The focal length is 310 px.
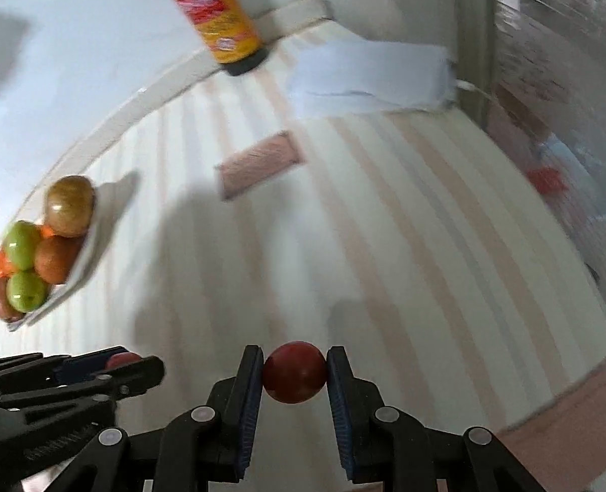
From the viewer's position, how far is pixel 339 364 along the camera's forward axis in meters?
0.100

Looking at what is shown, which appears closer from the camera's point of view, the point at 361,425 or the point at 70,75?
the point at 361,425

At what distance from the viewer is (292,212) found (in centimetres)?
22.9

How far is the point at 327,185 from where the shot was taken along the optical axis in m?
0.230

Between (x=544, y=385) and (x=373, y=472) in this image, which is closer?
(x=373, y=472)

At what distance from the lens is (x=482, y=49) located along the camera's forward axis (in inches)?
11.03

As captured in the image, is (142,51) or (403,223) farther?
(142,51)

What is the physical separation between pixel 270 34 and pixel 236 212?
0.972 ft

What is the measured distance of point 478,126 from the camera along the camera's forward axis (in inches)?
8.37

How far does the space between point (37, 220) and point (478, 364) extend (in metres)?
0.677

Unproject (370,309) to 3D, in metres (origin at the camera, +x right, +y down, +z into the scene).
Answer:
(0.041, 0.037, 0.180)

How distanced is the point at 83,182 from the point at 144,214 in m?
0.078

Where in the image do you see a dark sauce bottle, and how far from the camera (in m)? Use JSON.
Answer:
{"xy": [215, 15], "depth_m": 0.271}

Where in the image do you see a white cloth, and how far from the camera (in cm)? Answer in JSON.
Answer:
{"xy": [371, 78], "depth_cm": 24.4}

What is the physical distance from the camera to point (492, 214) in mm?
180

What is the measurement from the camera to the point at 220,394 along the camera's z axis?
8.4 cm

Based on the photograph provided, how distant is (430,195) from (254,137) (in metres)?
0.171

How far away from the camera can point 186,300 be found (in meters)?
0.227

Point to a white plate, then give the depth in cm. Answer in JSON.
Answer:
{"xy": [87, 246], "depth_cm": 27.5}

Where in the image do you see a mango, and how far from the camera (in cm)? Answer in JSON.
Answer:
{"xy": [70, 206], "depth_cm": 24.3}

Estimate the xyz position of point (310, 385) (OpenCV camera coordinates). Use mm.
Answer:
(3, 50, 105)
